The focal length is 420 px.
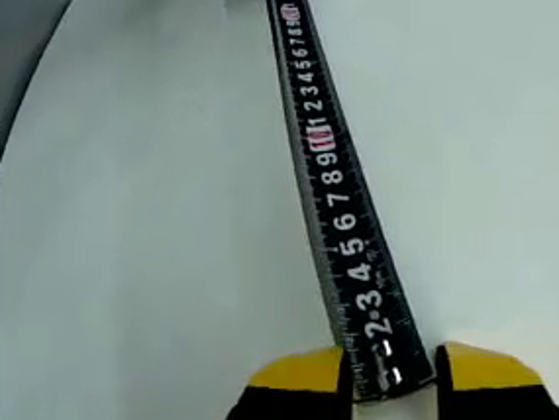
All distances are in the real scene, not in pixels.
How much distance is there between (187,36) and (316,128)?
0.471 feet

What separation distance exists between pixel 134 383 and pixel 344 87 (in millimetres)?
167

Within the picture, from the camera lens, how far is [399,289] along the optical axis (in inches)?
4.91

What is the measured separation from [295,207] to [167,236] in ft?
0.20

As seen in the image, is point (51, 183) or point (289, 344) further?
point (51, 183)

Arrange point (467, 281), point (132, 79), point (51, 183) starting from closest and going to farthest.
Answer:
1. point (467, 281)
2. point (51, 183)
3. point (132, 79)

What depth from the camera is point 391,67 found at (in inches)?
7.61

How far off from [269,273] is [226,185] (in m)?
0.05

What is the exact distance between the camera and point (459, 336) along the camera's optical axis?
0.13 m

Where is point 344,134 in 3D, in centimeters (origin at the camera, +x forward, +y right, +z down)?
(16.7, 2.6, -3.1)

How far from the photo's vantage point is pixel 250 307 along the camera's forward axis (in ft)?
0.51

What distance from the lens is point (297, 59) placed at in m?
0.20

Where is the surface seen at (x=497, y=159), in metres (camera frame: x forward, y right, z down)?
(0.152, 0.089, -0.019)

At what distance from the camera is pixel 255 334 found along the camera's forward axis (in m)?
0.15

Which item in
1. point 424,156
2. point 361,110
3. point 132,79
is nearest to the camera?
point 424,156

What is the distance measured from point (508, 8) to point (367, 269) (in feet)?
0.59

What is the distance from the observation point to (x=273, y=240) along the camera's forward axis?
0.17 m

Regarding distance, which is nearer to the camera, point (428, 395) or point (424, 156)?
point (428, 395)

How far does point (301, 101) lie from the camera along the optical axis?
7.16 inches

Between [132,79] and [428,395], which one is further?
[132,79]

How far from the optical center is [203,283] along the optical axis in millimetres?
167

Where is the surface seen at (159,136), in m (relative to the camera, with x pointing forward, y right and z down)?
(0.216, -0.066, -0.037)

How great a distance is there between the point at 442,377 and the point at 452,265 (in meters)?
0.06
